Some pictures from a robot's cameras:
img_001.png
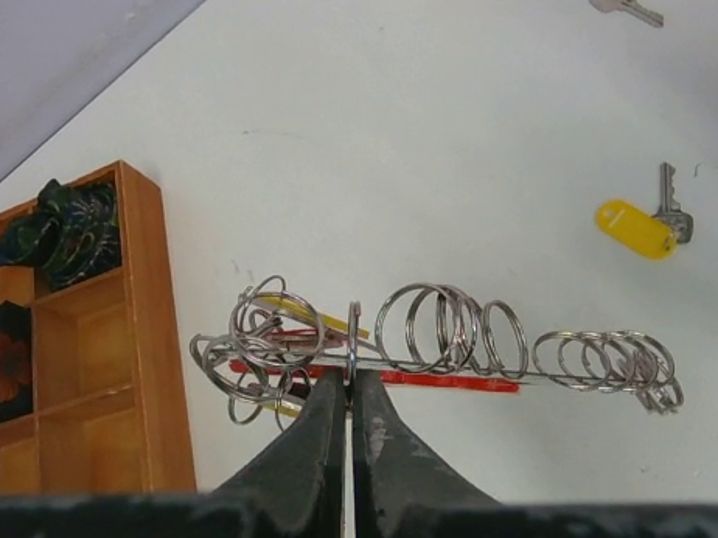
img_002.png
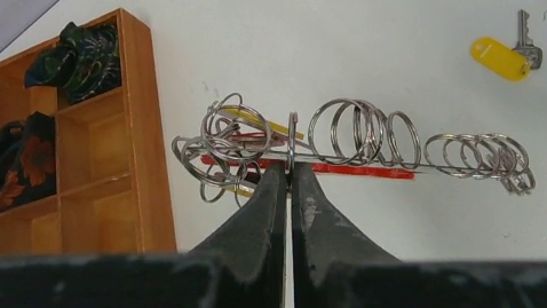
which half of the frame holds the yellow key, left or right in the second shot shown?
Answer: right
